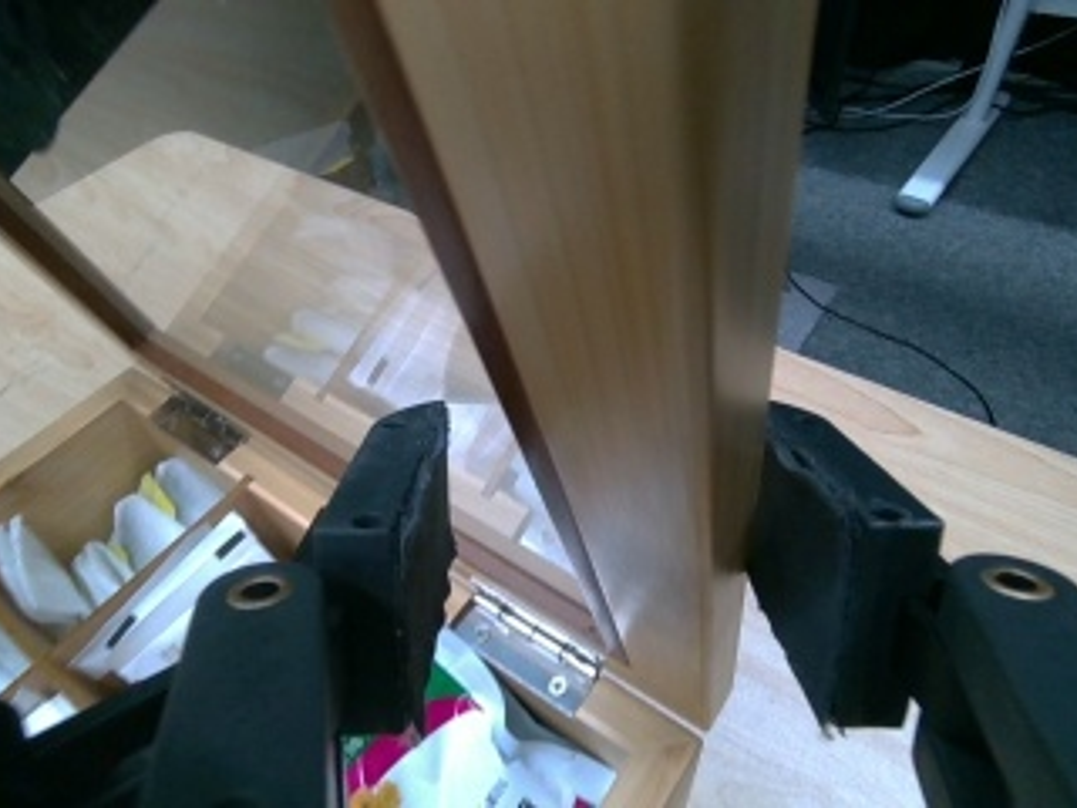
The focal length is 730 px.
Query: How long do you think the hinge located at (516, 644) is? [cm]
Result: 4 cm
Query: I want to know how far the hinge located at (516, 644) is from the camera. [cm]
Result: 18 cm
